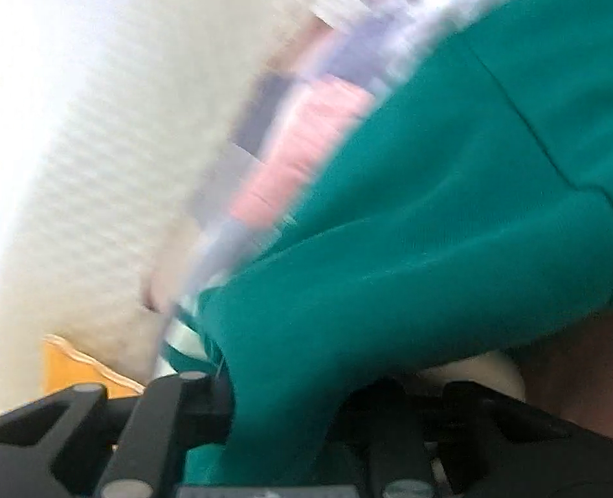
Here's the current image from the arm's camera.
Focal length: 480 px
How far away does the surface at (x=134, y=339) sit from the point where this was shot, in centimetres? Reply in plain English. -> Close to 112.0 centimetres.
Estimate the camera's range to the surface at (x=184, y=144). Give it in centimetres. Reply in plain English. -> Roughly 104.3 centimetres from the viewpoint.
How far away from the viewer does the surface at (x=28, y=49) sit, in centimetres? Reply in plain English. -> Close to 99.7 centimetres.
Any idea how far the surface at (x=28, y=49) is from the surface at (x=40, y=382), in centimetres? Reply in plain English. -> It comes to 88.2 centimetres.
Taking 150 centimetres as the threshold, is the surface at (x=156, y=28) beyond it from the camera? (yes/no) -> no
distance camera the surface at (x=19, y=122)
Give it in centimetres. Reply in plain English. -> The depth is 103.4 centimetres.
